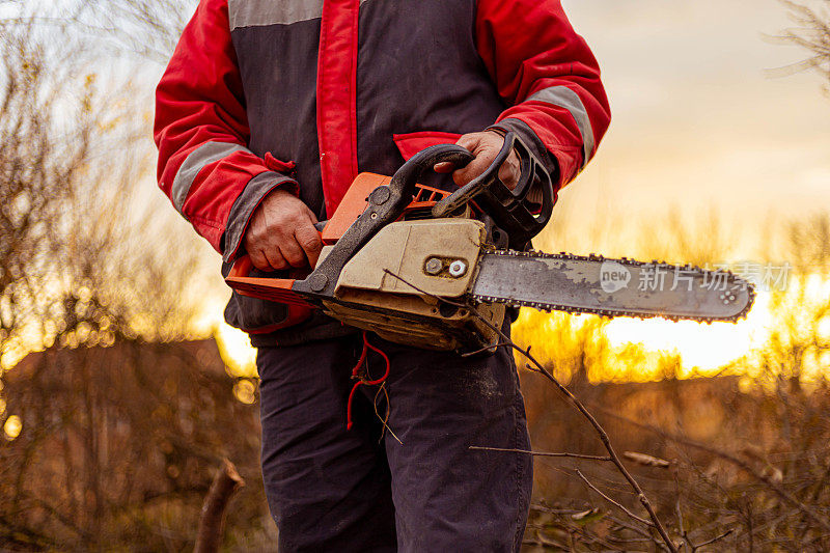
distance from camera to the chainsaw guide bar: 1.2 metres
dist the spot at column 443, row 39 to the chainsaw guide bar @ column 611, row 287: 0.6 metres
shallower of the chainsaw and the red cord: the chainsaw
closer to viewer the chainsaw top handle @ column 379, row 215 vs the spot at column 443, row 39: the chainsaw top handle @ column 379, row 215
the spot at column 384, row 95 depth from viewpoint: 1.5 metres
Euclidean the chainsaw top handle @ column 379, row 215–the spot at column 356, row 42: 0.4 metres
